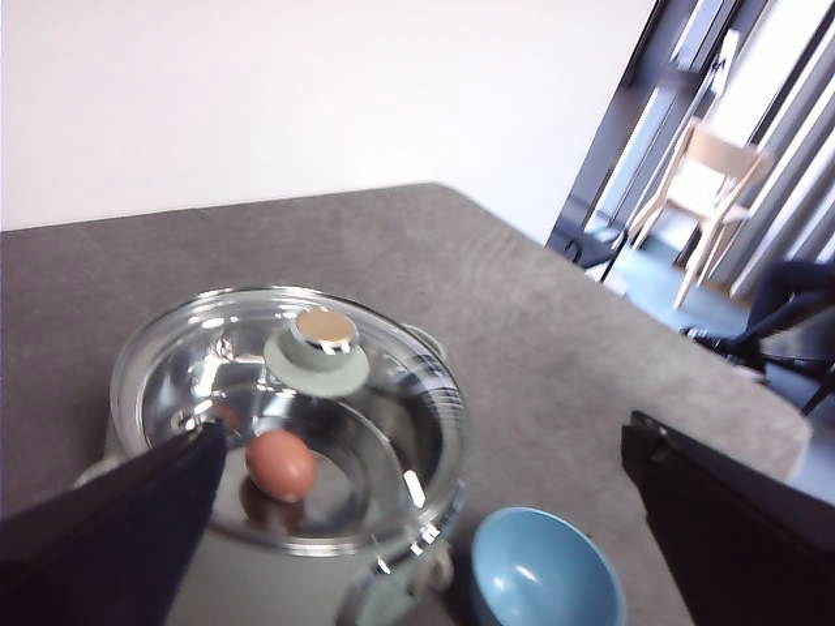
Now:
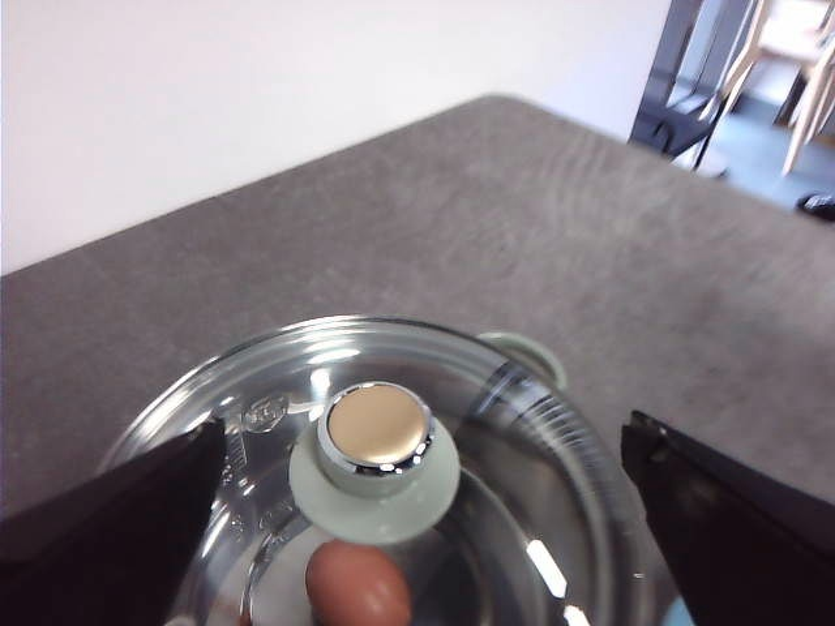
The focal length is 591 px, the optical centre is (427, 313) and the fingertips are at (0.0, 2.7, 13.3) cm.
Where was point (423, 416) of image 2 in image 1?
[352, 332]
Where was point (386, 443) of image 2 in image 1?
[328, 337]
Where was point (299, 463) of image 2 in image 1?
[270, 349]
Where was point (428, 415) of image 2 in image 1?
[355, 332]
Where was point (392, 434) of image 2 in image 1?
[332, 335]
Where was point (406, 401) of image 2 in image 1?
[345, 322]
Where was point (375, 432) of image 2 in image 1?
[323, 331]
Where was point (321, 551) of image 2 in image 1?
[261, 434]
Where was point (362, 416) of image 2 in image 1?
[318, 322]
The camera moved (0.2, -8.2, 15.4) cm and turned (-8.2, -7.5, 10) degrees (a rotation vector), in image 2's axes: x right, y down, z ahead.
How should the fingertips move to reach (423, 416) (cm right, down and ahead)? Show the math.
In image 1: (352, 332)
Lens distortion: small
Corrected for the turn = (352, 332) rotated by (8.2, 7.5, -10) degrees = (426, 254)
Parallax in y = 254 − 416 = -162 px
Pixels from centre = 254 − 313 = -59 px
Depth = (focal length × move down − pixels from centre × move ahead) ÷ parallax = (591 × (-8.2) − (-59) × 15.4) ÷ (-162) = (-4846.2 − (-908.6)) ÷ (-162) = -3937.6 ÷ (-162) = 24.3 cm
Right of the camera = (x − centre x) × depth ÷ focal length = (423 − 427) × 24.3 ÷ 591 = -0.2 cm
Down from the camera = (y − centre y) × depth ÷ focal length = (416 − 313) × 24.3 ÷ 591 = 4.2 cm
Offset = (right, down, depth) − fingertips = (-0.2, 4.2, 24.3) − (0.0, 2.7, 13.3) = (-0.2, 1.5, 11.0) cm
Would closing now pinch that exact spot? no
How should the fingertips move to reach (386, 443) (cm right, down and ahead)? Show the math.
In image 1: (328, 337)
Lens distortion: small
Corrected for the turn = (328, 337) rotated by (8.2, 7.5, -10) degrees = (404, 263)
Parallax in y = 263 − 443 = -180 px
Pixels from centre = 263 − 313 = -50 px
Depth = (focal length × move down − pixels from centre × move ahead) ÷ parallax = (591 × (-8.2) − (-50) × 15.4) ÷ (-180) = (-4846.2 − (-770)) ÷ (-180) = -4076.2 ÷ (-180) = 22.6 cm
Right of the camera = (x − centre x) × depth ÷ focal length = (386 − 427) × 22.6 ÷ 591 = -1.6 cm
Down from the camera = (y − centre y) × depth ÷ focal length = (443 − 313) × 22.6 ÷ 591 = 5.0 cm
Offset = (right, down, depth) − fingertips = (-1.6, 5.0, 22.6) − (0.0, 2.7, 13.3) = (-1.6, 2.3, 9.3) cm
Would closing now pinch that exact spot? no
